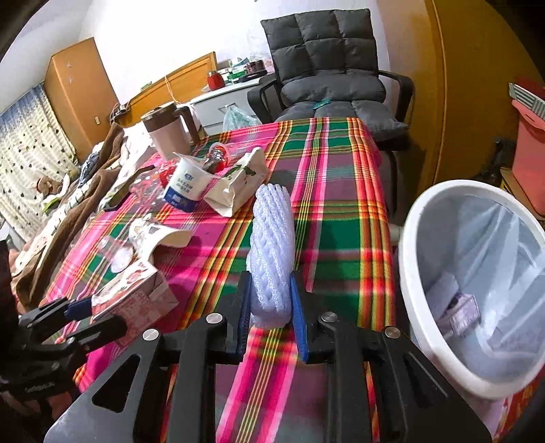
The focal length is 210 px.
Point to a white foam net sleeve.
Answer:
[273, 249]

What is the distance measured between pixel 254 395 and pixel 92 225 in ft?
1.61

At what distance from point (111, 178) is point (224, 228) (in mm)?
808

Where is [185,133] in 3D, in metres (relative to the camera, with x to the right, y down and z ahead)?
(-0.192, -0.218, 0.432)

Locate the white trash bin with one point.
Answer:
(477, 279)

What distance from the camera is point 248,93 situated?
0.58 m

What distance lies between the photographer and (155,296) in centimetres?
14.2

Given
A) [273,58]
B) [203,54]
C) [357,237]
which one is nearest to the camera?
[357,237]

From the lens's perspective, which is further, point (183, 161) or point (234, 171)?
point (234, 171)

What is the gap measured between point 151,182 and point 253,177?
0.17m

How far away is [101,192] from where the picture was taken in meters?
0.64

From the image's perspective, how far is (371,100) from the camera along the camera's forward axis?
58.7cm

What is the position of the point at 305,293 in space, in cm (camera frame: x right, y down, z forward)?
(1.8, 3.3, 9.6)

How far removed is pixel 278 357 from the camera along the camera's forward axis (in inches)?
4.75

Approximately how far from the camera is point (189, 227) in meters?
0.25

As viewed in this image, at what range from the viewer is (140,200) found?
11.78 inches

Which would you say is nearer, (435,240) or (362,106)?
(435,240)

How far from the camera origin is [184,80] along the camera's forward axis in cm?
114.6

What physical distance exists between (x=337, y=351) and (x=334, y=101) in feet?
2.61
